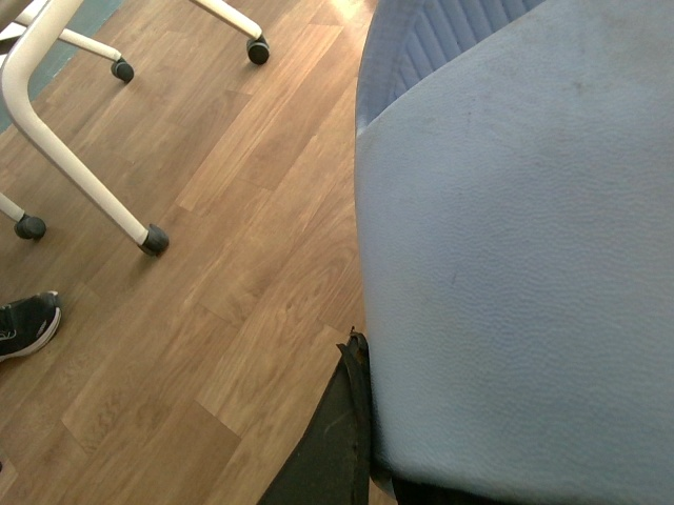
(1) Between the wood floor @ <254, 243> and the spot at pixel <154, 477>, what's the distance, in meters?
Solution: 0.395
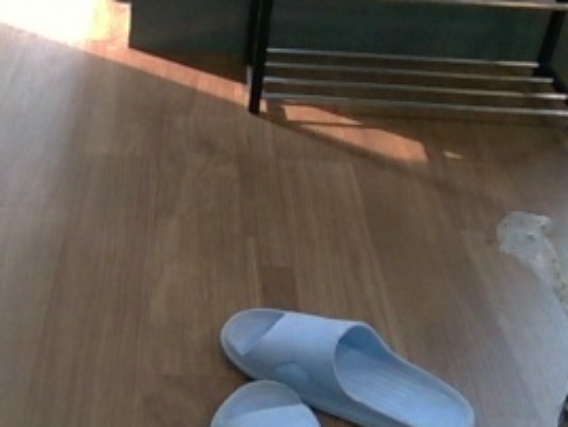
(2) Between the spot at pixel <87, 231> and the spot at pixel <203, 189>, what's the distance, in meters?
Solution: 0.177
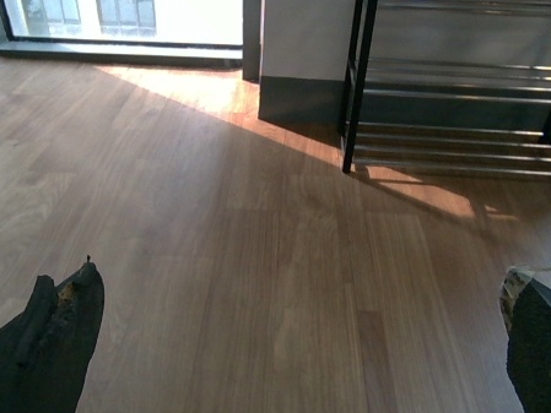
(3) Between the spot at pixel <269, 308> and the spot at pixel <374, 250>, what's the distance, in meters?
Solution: 0.226
